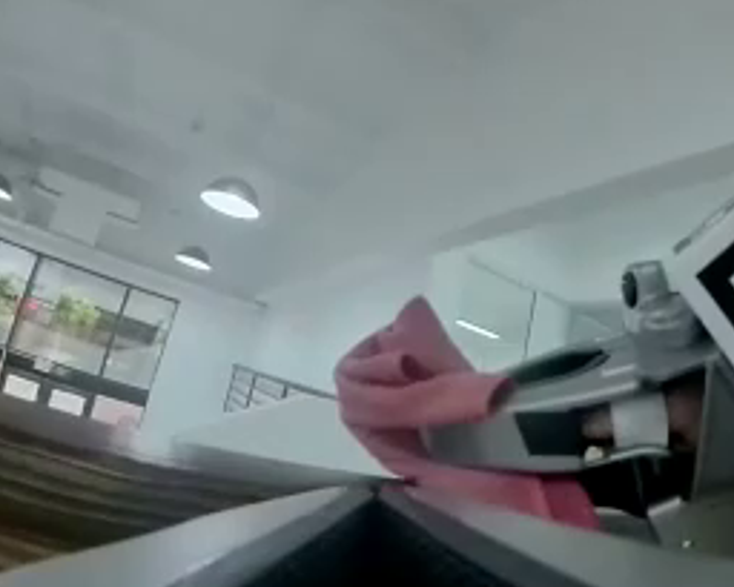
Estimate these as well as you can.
**Question:** Quick check: how far is the point at (207,130) from the cloth located at (405,379) in m?
**Answer:** Around 4.93 meters, point to point.

**Question:** which one closer to camera, the point at (652,422) or the cloth located at (405,379)?
**Answer:** I'd say the point at (652,422).

**Question:** In three-dimensional space, how far apart are the point at (652,422) and the point at (660,181) in m?
**Answer:** 1.82 meters

